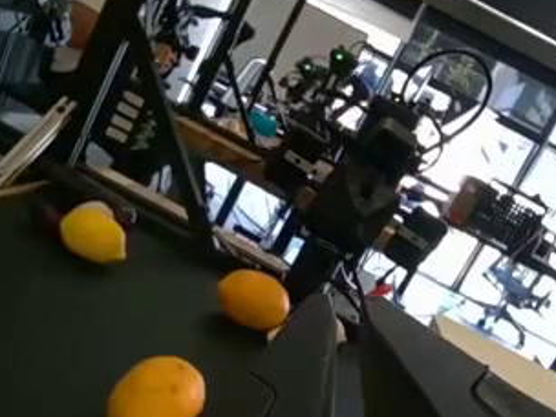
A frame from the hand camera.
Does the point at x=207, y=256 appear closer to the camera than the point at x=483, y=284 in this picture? yes
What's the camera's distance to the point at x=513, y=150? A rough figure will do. It's about 3.5 m away.
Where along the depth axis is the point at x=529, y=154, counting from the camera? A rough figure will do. Estimated at 3.5 m.
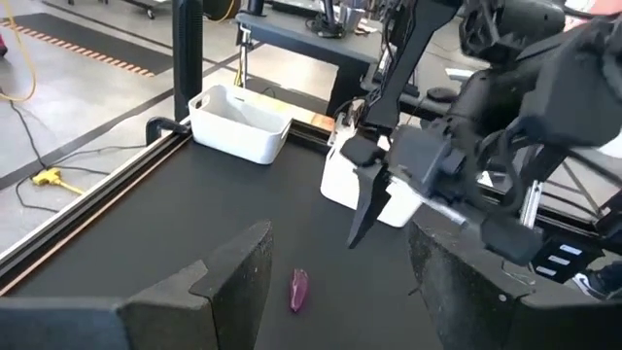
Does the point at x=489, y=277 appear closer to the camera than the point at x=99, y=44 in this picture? yes
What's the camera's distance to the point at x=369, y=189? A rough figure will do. It's about 0.3 m away.
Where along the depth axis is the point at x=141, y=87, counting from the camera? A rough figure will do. Estimated at 2.5 m.
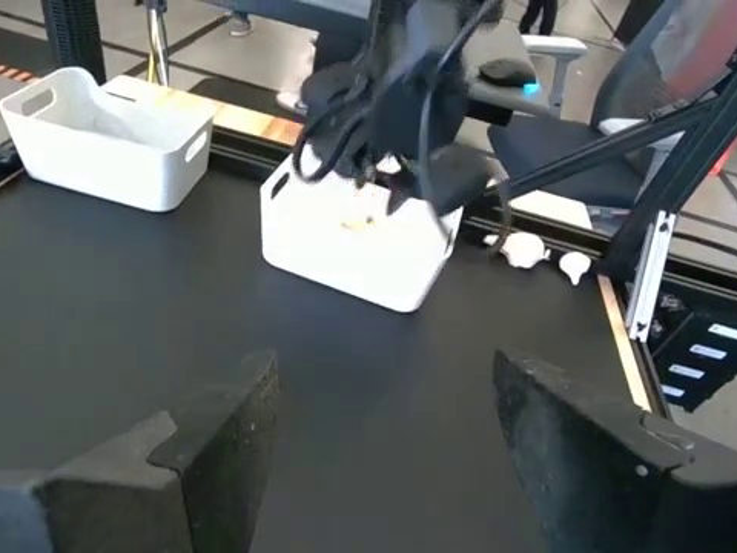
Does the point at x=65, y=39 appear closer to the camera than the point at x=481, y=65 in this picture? no
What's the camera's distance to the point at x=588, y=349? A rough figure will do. It's about 0.5 m away.
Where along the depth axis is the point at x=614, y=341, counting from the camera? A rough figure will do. Estimated at 0.6 m.
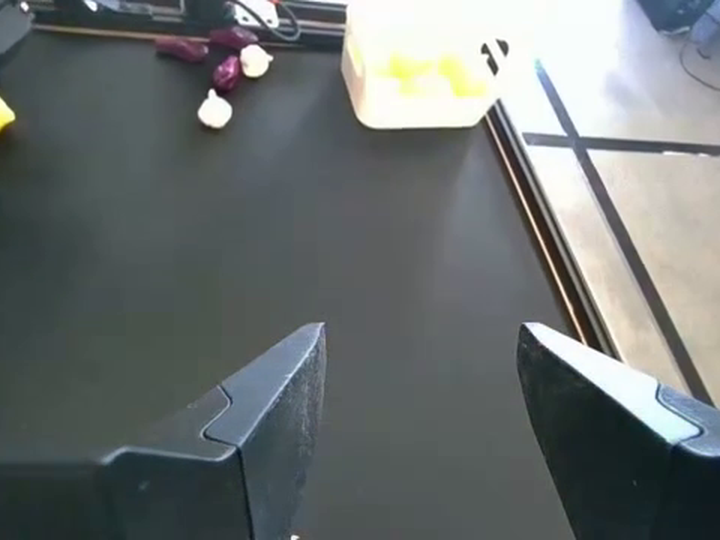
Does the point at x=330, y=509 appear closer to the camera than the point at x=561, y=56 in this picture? yes
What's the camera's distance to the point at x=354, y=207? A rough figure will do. It's about 0.6 m away.
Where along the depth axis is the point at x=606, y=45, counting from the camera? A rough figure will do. Estimated at 2.6 m.
